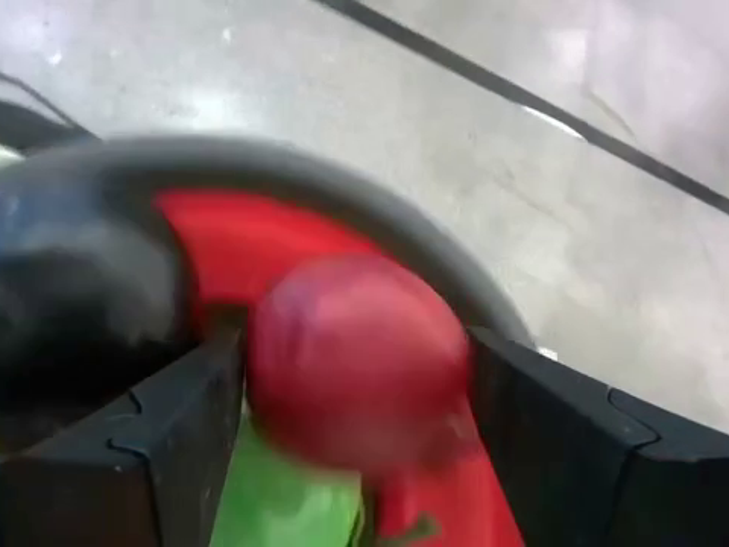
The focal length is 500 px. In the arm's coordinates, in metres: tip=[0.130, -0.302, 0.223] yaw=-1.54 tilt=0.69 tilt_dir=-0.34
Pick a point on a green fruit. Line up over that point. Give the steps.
Green fruit: pixel (290, 486)
Going straight down, the gripper lands at: (366, 355)
Offset right in the picture ≈ -0.011 m
Offset up in the picture ≈ -0.029 m
Picture right, in the arm's axes = (cos(yaw), sin(yaw)) = (cos(-1.54), sin(-1.54)) = (0.031, -1.000)
Picture up, in the arm's axes = (-sin(yaw), cos(yaw)) = (1.000, 0.031)
Move = offset right * picture right + offset up * picture up = -0.011 * (0.031, -1.000) + (-0.029) * (1.000, 0.031) = (-0.029, 0.010) m
Target = tip + move = (0.130, -0.302) + (-0.029, 0.010) = (0.101, -0.292) m
Distance to move = sqrt((-0.029)^2 + 0.010^2) = 0.031 m
Lined up to begin with (within 0.02 m)? 0.031 >= 0.02, so no
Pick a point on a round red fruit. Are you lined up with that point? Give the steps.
Round red fruit: pixel (359, 365)
Going straight down, the gripper lands at: (366, 355)
Offset right in the picture ≈ -0.007 m
Offset up in the picture ≈ -0.003 m
Picture right, in the arm's axes = (cos(yaw), sin(yaw)) = (cos(-1.54), sin(-1.54)) = (0.031, -1.000)
Picture up, in the arm's axes = (-sin(yaw), cos(yaw)) = (1.000, 0.031)
Move = offset right * picture right + offset up * picture up = -0.007 * (0.031, -1.000) + (-0.003) * (1.000, 0.031) = (-0.003, 0.007) m
Target = tip + move = (0.130, -0.302) + (-0.003, 0.007) = (0.127, -0.295) m
Distance to move = sqrt((-0.003)^2 + 0.007^2) = 0.008 m
Lined up (within 0.02 m)? 0.008 < 0.02, so yes
